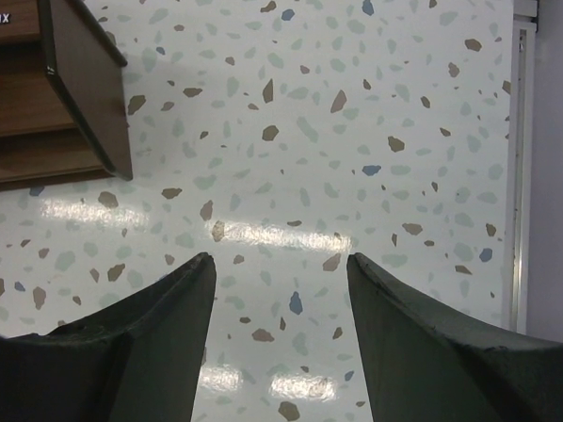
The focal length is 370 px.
Prompt: Which of pixel (207,288) and pixel (133,388) is at the greater distance from the camera?
Response: pixel (207,288)

Prompt: Is pixel (537,240) less than 0.87 m from the camera? (yes/no)
Response: yes

Prompt: If I'm looking through this camera, how far away is pixel (462,199)? I need it in metres.
Response: roughly 0.382 m

